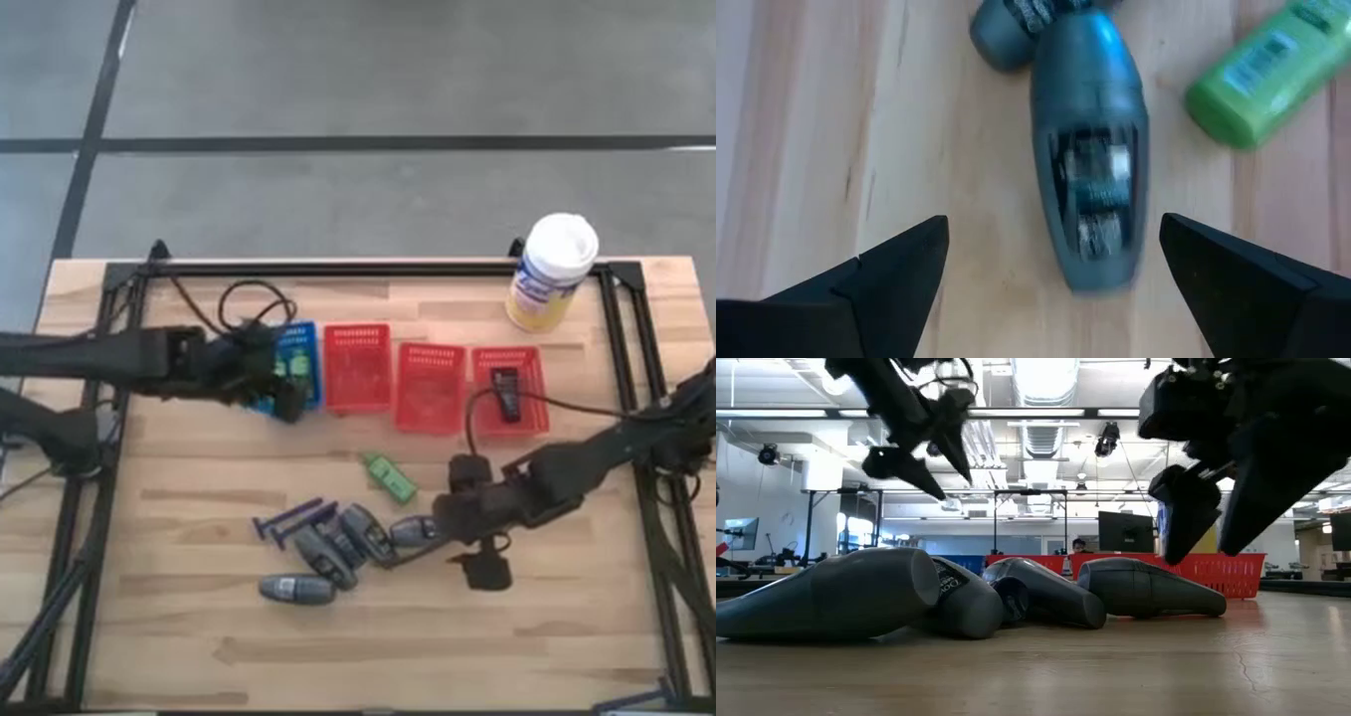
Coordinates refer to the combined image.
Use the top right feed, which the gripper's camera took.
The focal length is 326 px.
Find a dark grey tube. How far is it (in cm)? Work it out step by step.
Pixel: (1088, 170)
Opposite edges: (1036, 154), (1147, 147)
Apparent size = sqrt((1147 - 1036)^2 + (154 - 147)^2) = 111 px
Physical size ≈ 4.2 cm
Distance = focal length * physical size / apparent size = 326 * 4.2 / 111 = 12.3 cm
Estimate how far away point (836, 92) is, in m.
0.164
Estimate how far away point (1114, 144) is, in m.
0.116
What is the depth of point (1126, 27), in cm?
16.0
